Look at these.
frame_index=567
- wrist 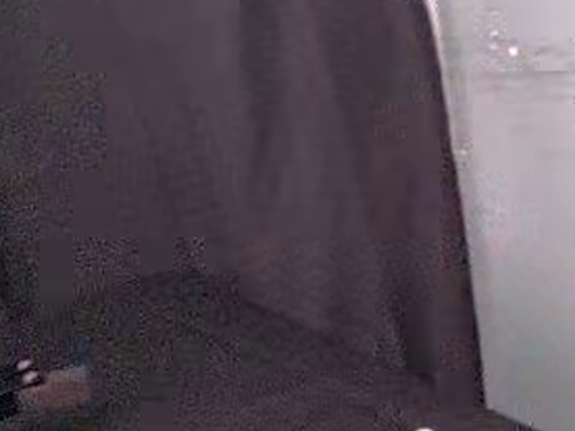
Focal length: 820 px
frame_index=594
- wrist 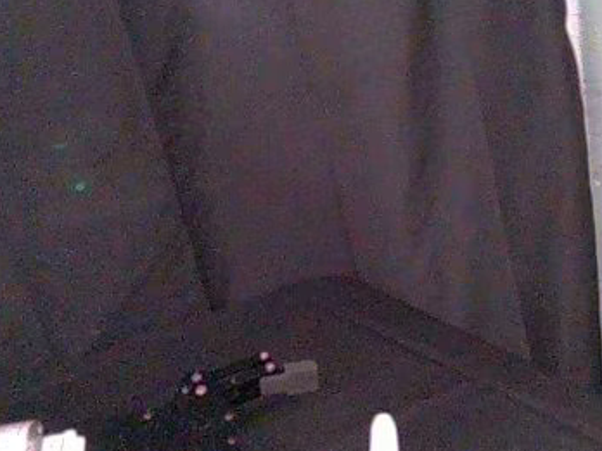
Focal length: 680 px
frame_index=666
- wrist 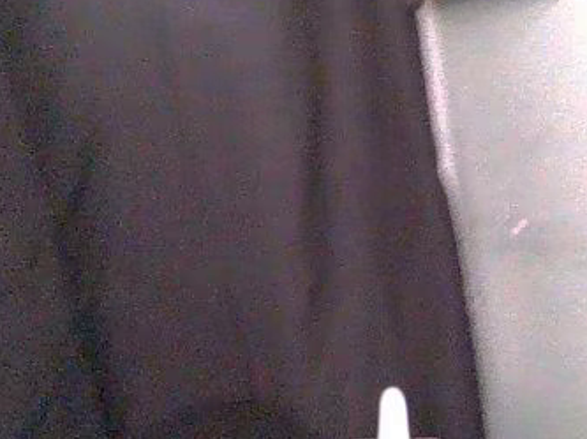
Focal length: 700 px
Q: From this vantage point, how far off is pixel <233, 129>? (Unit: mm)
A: 862
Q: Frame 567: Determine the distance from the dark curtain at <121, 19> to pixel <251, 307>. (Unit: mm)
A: 305
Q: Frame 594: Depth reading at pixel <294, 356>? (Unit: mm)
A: 686
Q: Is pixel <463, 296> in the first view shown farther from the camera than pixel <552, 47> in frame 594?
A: yep
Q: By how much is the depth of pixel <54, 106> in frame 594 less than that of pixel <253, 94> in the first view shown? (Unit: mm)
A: 156
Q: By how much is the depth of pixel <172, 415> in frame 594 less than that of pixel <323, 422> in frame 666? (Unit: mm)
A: 579
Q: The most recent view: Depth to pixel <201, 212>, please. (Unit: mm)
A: 873
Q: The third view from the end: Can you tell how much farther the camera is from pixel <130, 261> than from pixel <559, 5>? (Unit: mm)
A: 158
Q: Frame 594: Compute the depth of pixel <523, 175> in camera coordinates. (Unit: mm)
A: 825
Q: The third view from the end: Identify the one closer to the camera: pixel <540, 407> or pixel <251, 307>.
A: pixel <251, 307>
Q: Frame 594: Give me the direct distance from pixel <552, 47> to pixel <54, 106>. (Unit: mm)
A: 549
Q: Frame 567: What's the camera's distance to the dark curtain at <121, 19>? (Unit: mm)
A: 810
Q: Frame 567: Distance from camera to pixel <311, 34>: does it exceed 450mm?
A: yep
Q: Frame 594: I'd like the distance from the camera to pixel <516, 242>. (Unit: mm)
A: 857
